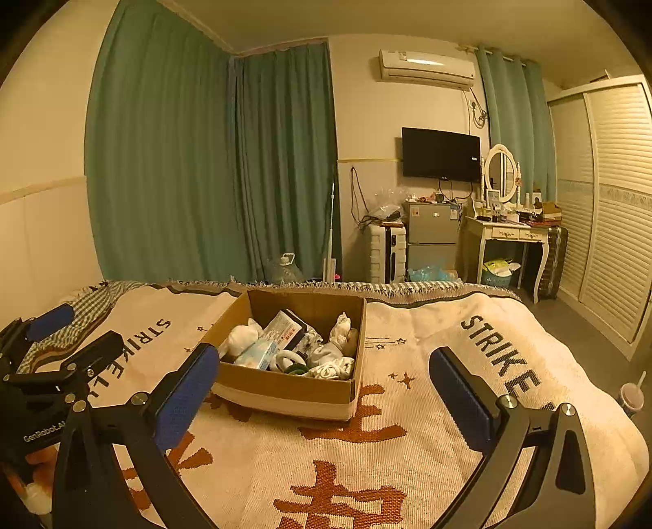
Relative to the camera, point (190, 439) sits at a depth of 0.9 feet.
Taking depth into account, the dressing table at pixel (509, 234) and point (194, 425) are 6.9 feet apart.
The z-distance from the camera to the wall television at pixel (441, 154) is 5.8 feet.
Compared with the blanket at pixel (408, 448), point (311, 222) is farther from the lens by 6.6 feet.
In the real scene, the wall television at pixel (441, 154) and the blanket at pixel (408, 448) are separated by 7.0 feet, point to point.
The z-distance from the camera to the dressing table at pixel (509, 234) is 5.0 feet.
The camera is separated from point (139, 209) by 3.3 feet.
The nearer to the camera, of point (321, 163) and point (207, 292), is point (207, 292).
